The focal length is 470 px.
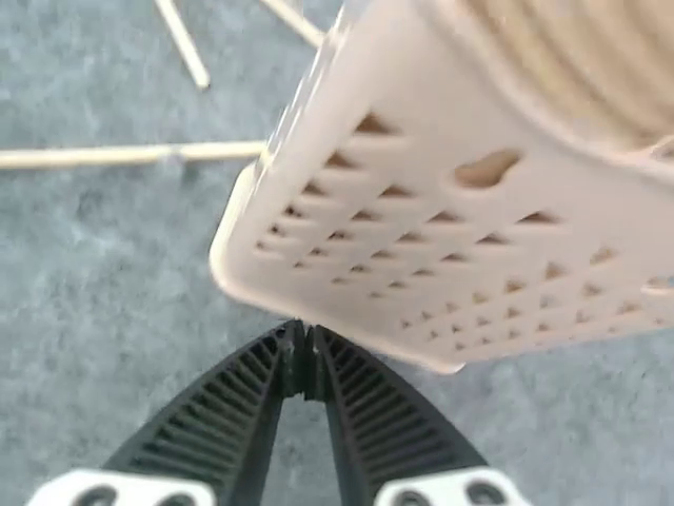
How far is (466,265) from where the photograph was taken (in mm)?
149

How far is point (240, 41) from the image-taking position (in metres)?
0.257

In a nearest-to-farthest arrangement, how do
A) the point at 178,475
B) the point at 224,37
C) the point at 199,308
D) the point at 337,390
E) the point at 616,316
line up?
1. the point at 178,475
2. the point at 337,390
3. the point at 616,316
4. the point at 199,308
5. the point at 224,37

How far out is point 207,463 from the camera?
0.081 metres

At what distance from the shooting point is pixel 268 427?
0.102 m

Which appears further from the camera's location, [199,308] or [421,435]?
[199,308]

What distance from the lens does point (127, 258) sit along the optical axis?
19.4cm

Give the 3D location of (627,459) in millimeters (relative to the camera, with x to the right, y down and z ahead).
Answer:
(168, 124, 286)

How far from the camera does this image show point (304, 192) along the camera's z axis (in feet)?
0.437

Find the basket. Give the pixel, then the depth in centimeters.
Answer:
[474, 211], 12.2 centimeters

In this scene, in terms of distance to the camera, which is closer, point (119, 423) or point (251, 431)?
point (251, 431)

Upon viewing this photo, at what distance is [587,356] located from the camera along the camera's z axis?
0.299 meters

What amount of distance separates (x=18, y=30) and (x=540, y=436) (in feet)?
1.058

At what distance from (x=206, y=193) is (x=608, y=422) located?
0.878 ft

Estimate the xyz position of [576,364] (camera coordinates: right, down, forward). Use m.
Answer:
(0.141, 0.068, 0.293)

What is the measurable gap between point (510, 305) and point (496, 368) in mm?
109

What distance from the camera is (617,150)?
0.096 meters

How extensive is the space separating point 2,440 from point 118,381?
0.039 metres
